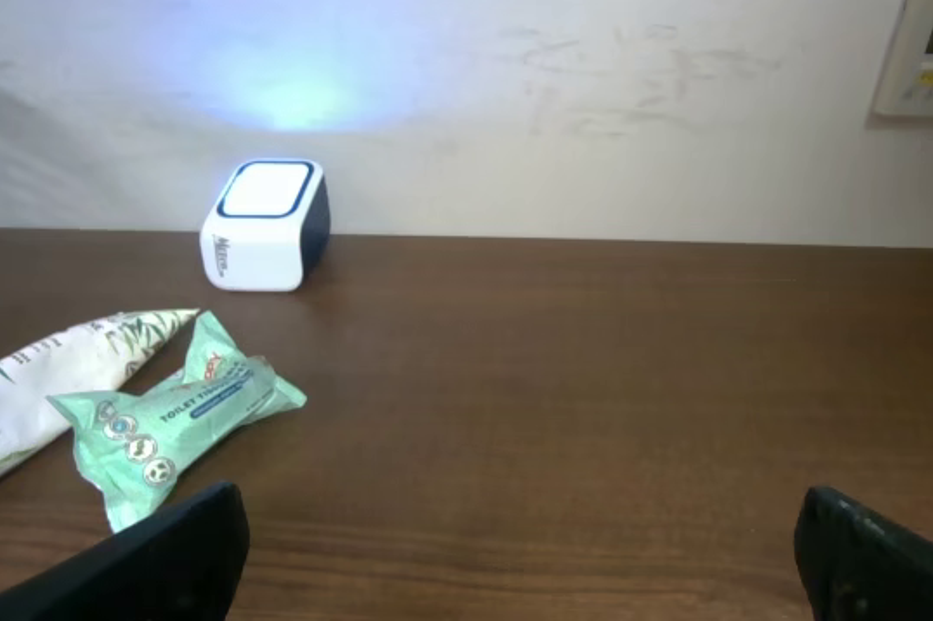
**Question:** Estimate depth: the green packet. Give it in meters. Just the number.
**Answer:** 0.292

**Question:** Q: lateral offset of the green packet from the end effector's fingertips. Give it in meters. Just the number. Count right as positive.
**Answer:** -0.195

